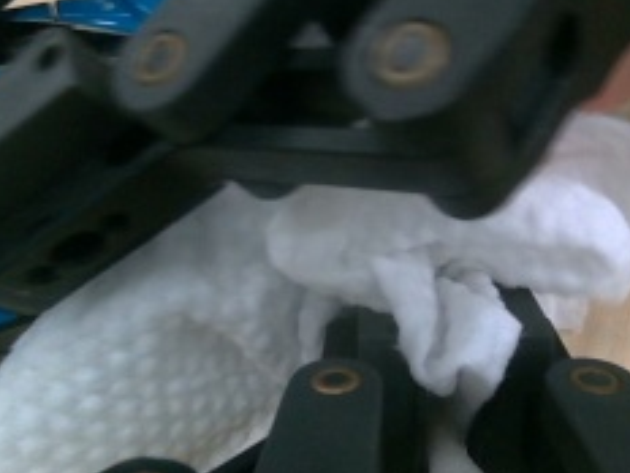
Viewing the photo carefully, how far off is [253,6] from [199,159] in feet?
0.05

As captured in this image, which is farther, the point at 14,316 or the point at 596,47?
the point at 14,316

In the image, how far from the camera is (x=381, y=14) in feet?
0.13

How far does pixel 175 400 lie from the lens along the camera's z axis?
76 millimetres

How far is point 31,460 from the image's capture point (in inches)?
2.90

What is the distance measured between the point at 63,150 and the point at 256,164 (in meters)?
0.02

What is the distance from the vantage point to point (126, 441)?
0.07 meters

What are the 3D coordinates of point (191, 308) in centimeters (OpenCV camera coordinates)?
(-1.5, 0.9, 7.4)

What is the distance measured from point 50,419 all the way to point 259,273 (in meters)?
0.03

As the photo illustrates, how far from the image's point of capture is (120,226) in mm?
63

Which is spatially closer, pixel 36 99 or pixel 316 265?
pixel 36 99

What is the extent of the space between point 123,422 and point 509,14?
0.06m

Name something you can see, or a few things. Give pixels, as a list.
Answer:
- white wipe (210, 362)

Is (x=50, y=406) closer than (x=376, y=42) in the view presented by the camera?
No

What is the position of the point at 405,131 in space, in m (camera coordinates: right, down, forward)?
(0.006, -0.007, 0.037)

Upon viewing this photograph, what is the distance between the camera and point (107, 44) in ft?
0.34

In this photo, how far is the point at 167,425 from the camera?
77 mm

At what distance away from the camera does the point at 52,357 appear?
0.07 m
